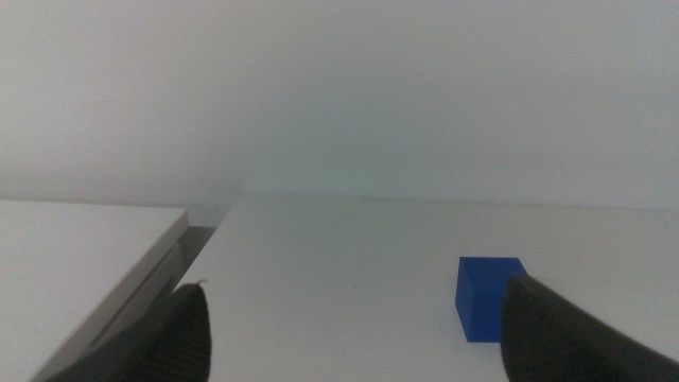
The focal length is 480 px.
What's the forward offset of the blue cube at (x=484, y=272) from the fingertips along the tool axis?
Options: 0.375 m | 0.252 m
0.252 m
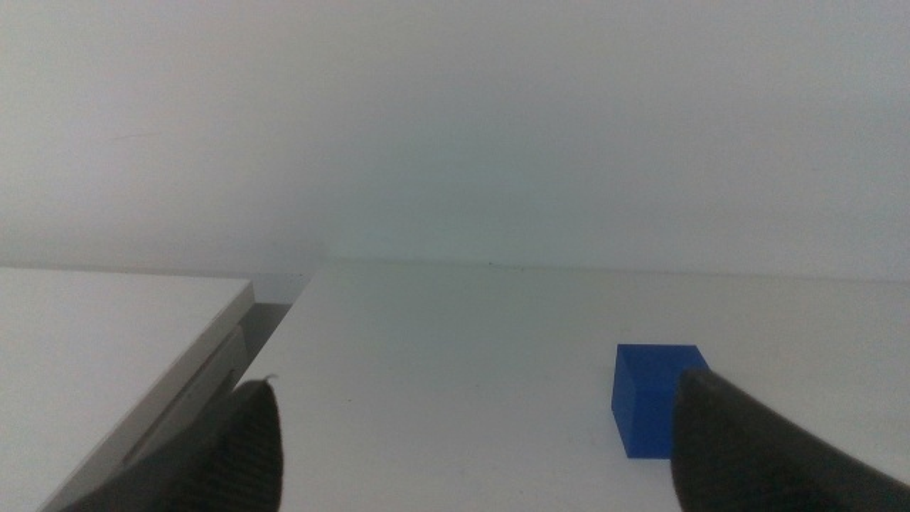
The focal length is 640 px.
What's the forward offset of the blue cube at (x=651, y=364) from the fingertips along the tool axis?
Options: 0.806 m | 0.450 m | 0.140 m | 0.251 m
0.251 m
